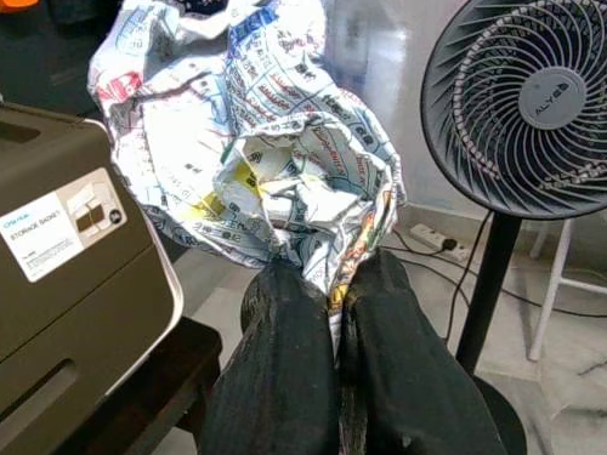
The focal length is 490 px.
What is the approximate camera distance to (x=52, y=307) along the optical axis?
346 millimetres

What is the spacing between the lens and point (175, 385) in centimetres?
50.8

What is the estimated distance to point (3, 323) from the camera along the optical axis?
316 millimetres

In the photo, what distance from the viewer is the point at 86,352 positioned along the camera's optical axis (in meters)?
0.37

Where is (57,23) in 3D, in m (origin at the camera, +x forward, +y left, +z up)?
(0.848, 0.423, 0.350)

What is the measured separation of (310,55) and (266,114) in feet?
0.05

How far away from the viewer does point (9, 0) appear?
717 mm

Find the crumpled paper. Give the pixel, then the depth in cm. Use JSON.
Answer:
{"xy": [260, 138], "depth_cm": 9.3}

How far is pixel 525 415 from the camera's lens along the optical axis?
0.95 meters

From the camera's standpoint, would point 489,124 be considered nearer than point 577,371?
Yes

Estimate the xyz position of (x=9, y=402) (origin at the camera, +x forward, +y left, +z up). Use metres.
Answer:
(0.320, 0.197, -0.117)

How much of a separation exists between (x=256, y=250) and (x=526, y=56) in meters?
0.50

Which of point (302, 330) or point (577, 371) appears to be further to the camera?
point (577, 371)

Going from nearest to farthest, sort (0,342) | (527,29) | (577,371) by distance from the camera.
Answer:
1. (0,342)
2. (527,29)
3. (577,371)

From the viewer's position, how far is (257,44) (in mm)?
105

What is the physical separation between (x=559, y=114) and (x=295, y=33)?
18.72 inches

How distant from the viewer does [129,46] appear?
0.351 ft

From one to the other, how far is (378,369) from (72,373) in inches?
14.18
